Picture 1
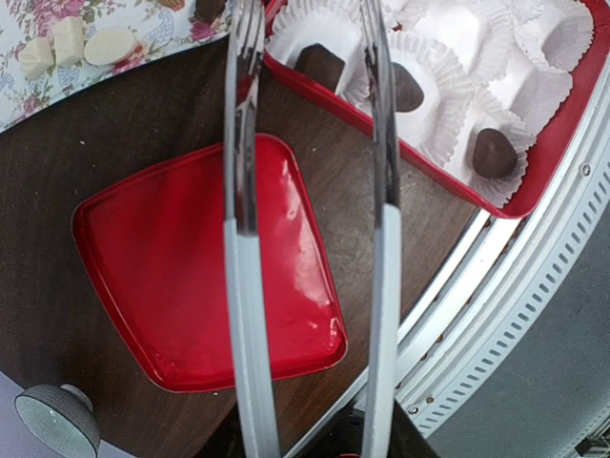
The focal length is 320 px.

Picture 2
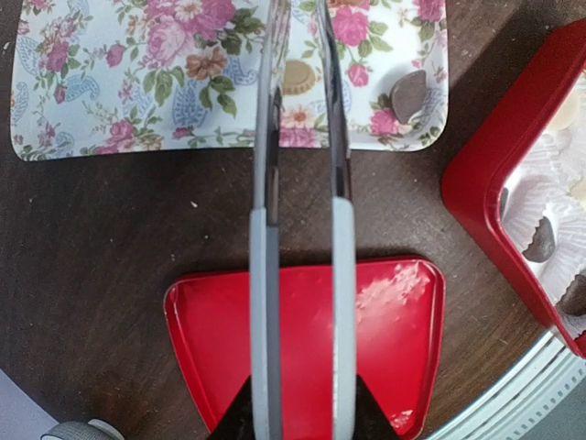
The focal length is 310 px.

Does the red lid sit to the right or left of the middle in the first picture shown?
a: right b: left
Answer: b
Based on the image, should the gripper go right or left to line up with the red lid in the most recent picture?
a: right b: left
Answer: a
